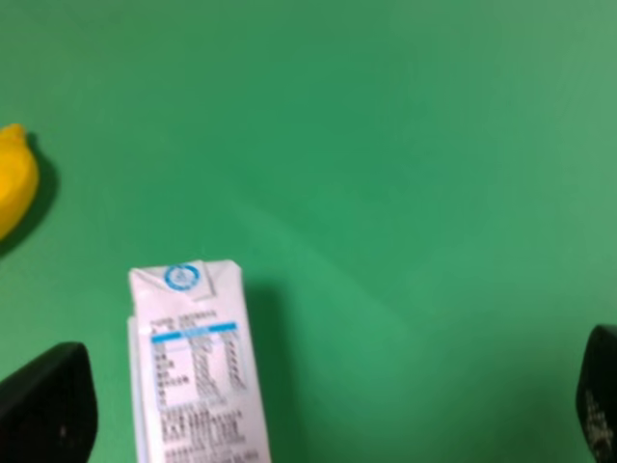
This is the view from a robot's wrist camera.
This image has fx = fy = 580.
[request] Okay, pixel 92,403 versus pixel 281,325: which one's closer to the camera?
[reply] pixel 92,403
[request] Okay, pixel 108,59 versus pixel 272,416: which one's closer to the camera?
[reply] pixel 272,416
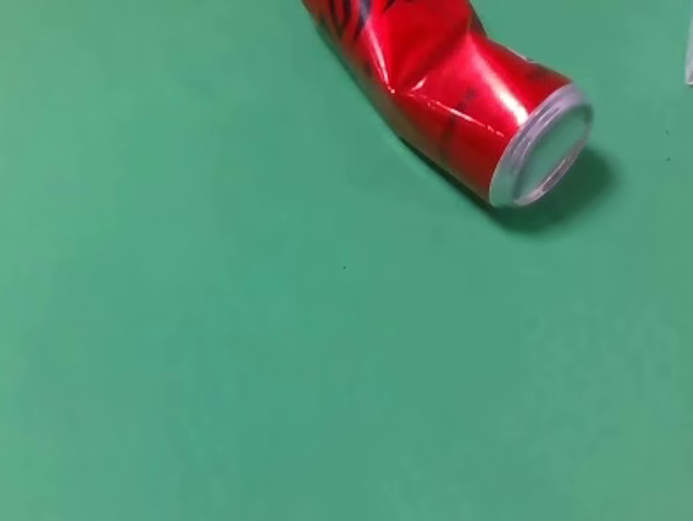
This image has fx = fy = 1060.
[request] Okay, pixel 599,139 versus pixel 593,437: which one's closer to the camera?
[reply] pixel 593,437
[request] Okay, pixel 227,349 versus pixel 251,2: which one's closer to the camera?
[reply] pixel 227,349
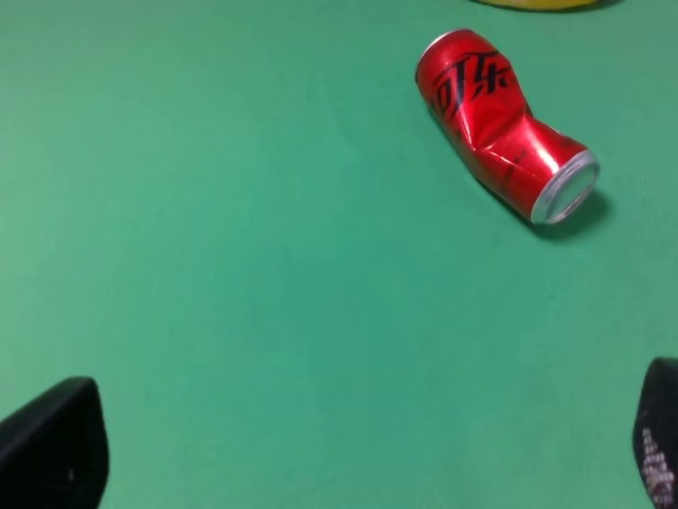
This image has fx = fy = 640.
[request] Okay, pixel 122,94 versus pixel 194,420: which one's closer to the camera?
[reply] pixel 194,420
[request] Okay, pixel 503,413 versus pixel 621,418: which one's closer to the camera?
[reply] pixel 621,418
